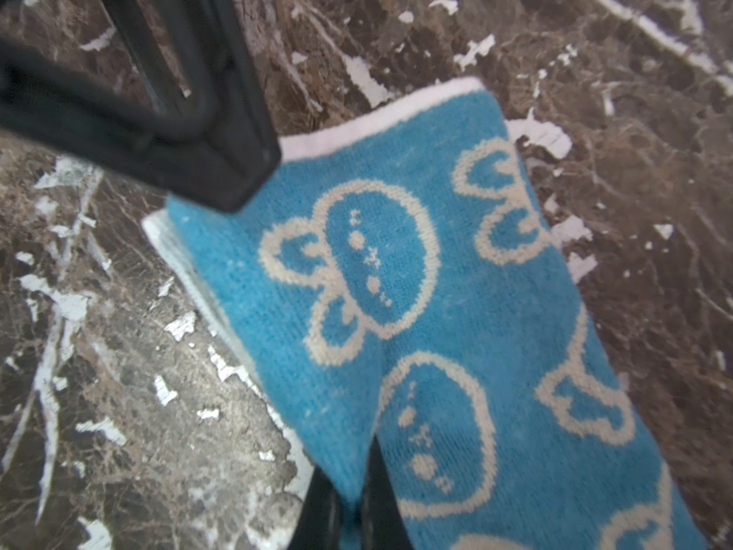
[request] left/right + up/down from the tool axis to the blue towel at 387,281
Give it in cm.
[reply] right: 1.6 and up: 3.5
[request] Approach-axis distance from fingertips to the blue towel at 387,281, please. Give it in cm.
[reply] 3.7
